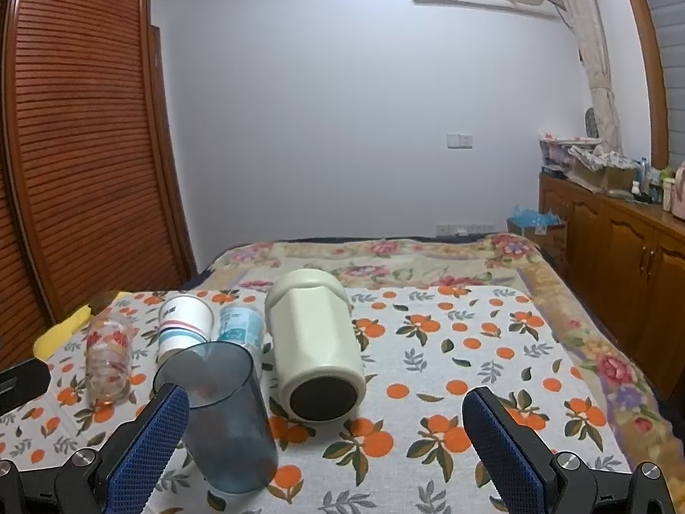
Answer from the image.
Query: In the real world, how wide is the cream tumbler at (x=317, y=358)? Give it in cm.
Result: 7.0 centimetres
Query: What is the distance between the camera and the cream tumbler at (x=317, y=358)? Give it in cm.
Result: 25.0 centimetres
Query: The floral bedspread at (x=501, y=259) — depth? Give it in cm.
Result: 120.0 centimetres
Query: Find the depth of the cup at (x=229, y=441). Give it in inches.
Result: 7.4 inches
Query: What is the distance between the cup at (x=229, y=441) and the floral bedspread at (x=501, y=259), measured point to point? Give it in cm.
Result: 127.6 centimetres
